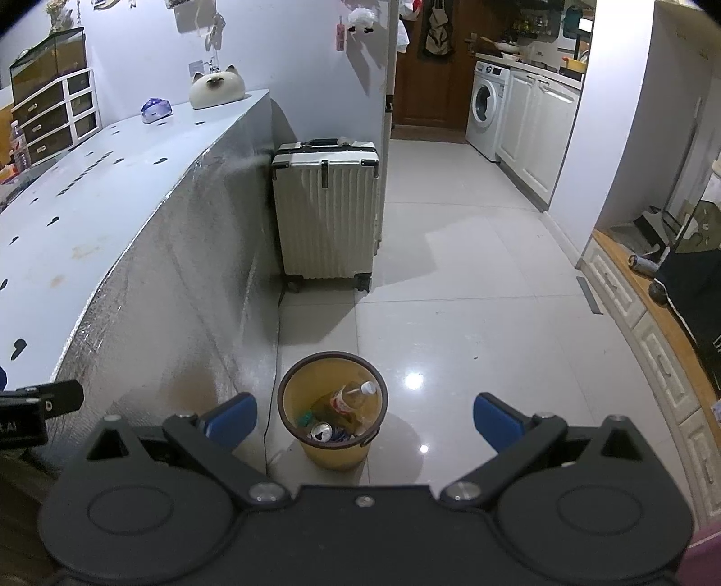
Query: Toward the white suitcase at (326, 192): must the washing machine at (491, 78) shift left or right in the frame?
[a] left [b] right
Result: [a] left
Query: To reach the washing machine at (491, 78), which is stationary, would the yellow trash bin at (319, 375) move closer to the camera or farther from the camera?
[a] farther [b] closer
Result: [a] farther
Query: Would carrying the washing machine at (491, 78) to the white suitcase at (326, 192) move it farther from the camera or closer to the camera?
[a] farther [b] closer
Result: [b] closer
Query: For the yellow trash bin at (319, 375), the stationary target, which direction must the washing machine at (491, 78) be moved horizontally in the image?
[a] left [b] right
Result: [a] left
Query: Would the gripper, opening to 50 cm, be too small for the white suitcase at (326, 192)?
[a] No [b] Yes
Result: [a] No
